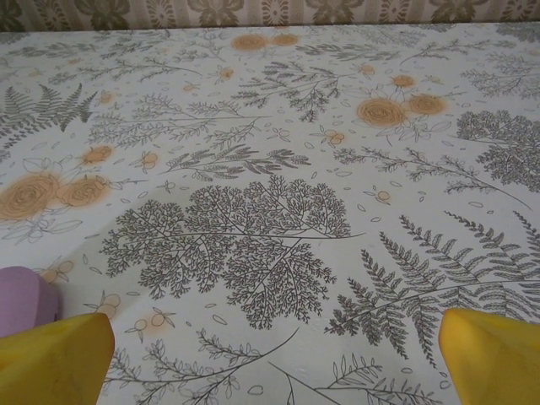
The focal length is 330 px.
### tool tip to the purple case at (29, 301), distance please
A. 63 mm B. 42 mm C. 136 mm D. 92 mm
C

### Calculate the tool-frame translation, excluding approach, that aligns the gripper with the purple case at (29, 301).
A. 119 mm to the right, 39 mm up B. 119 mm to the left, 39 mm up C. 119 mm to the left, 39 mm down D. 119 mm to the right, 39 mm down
C

